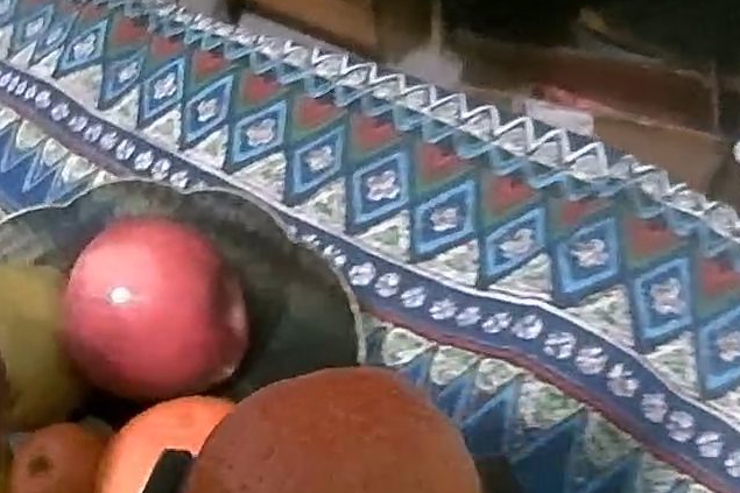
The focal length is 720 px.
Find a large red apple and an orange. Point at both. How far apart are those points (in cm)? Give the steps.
Large red apple: pixel (152, 300), depth ≈ 24.8 cm
Orange: pixel (184, 421), depth ≈ 23.0 cm
Offset across the image ≈ 4.2 cm
Depth offset = 24.8 - 23.0 = 1.8 cm
Distance = sqrt(offset across the image^2 + depth offset^2) = sqrt(4.2^2 + 1.8^2) = 4.6 cm
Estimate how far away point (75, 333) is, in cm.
25.5
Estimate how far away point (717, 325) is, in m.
0.255
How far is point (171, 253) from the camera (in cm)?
25.6
